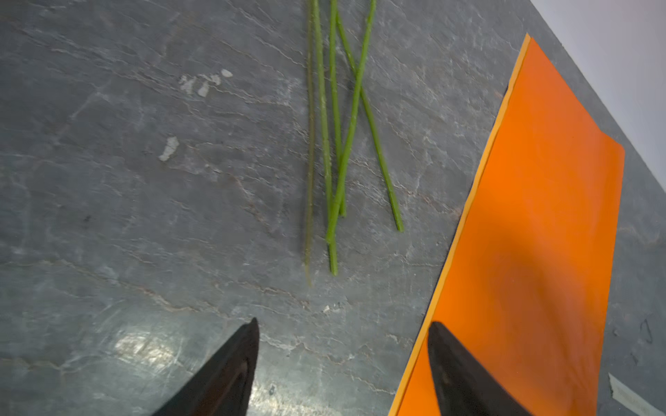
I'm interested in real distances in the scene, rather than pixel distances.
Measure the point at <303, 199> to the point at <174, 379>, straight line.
My estimate is 141 mm.

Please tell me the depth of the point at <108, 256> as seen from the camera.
Estimated at 145 mm.

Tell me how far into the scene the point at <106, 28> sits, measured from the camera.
It's about 156 mm away.

